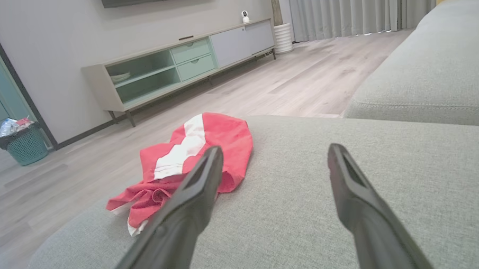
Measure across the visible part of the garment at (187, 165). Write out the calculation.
True span ≈ 21.6 cm
Edges: (108, 202), (251, 136)
Span in pixels = √((251 - 108)² + (202 - 136)²) = 157 px
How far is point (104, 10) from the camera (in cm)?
203.2
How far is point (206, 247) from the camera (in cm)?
26.3
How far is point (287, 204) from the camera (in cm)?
28.3
